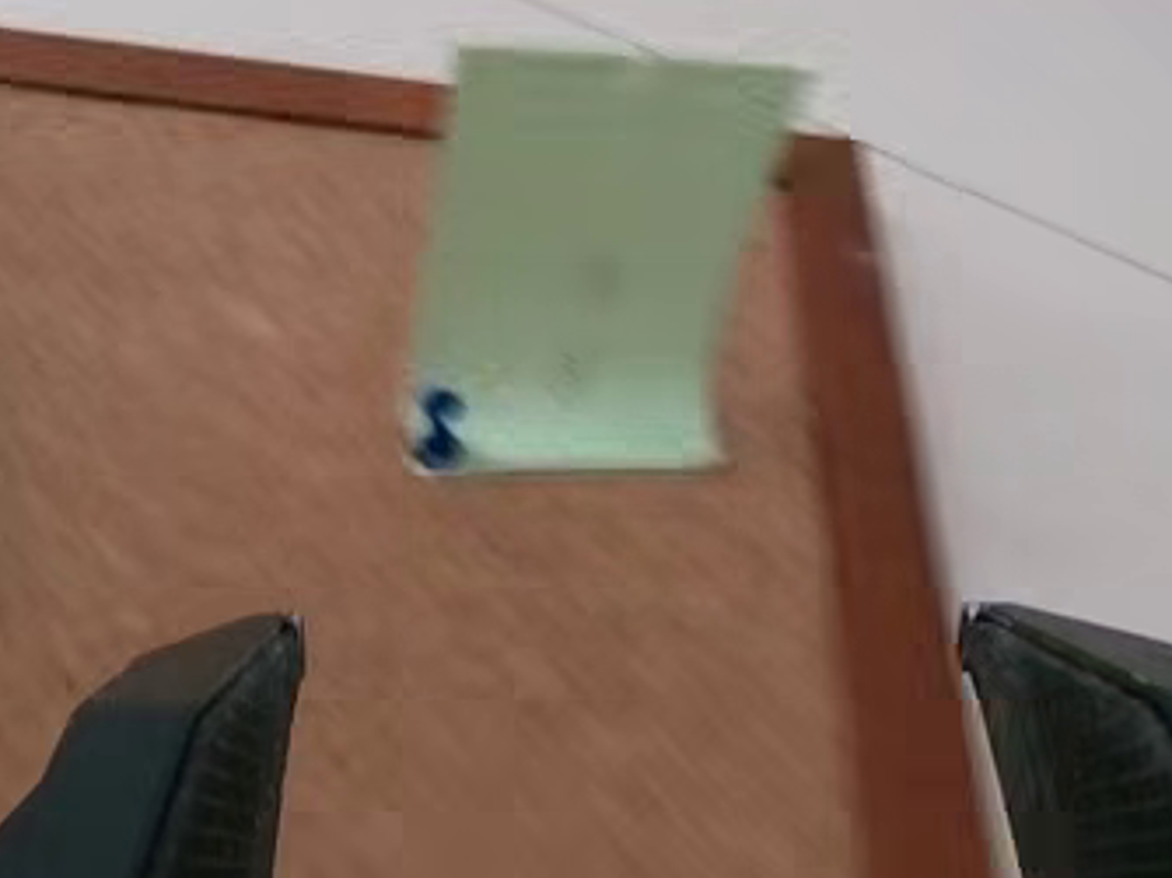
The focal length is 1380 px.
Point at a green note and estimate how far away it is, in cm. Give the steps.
Position in the image: (603, 180)
Edges: (567, 470), (629, 59)
Size in the image = √((629 − 567)² + (470 − 59)²) = 416 px
True size ≈ 6.5 cm
Distance from the camera = focal length × true size ÷ size in the image = 1380 × 6.5 ÷ 416 = 21.6 cm
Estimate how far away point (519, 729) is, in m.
0.19
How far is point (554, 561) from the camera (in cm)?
20.8
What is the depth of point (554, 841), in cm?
17.6
